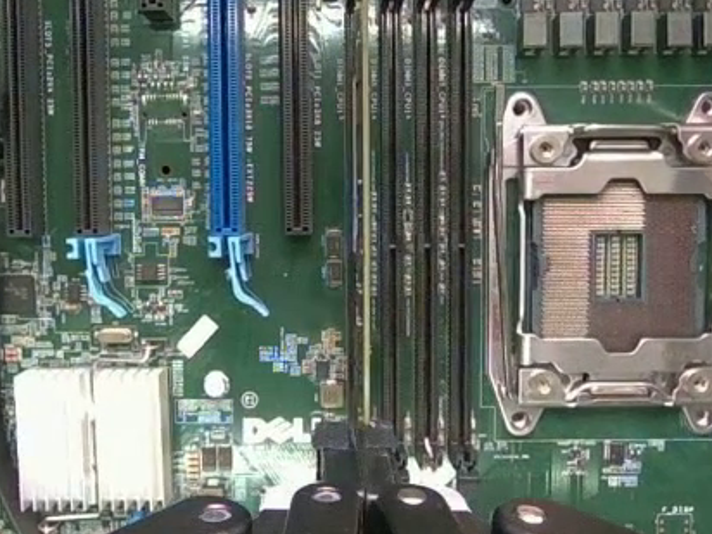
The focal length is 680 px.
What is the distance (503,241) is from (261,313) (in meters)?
0.076

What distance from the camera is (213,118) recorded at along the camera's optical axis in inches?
7.69

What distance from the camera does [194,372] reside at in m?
0.209

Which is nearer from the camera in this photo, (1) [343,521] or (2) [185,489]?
(1) [343,521]

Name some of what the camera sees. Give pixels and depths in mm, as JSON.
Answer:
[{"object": "motherboard", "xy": [178, 130], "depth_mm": 202}, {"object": "socket", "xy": [619, 260], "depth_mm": 210}, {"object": "ram", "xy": [360, 203], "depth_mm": 205}]

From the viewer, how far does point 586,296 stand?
210mm

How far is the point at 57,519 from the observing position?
0.206m

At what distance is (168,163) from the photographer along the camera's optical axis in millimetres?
203

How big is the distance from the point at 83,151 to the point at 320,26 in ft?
0.260

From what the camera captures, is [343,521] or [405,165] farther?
[405,165]

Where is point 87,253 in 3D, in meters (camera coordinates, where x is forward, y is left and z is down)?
(0.190, 0.077, -0.004)

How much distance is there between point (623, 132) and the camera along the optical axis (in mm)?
206

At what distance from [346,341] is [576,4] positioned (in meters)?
0.122

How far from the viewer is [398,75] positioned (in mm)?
201

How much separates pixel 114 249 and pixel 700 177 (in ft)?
0.575

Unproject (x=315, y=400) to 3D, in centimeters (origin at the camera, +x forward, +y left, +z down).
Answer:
(21.2, 1.3, 4.1)

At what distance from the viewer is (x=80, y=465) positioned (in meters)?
0.200
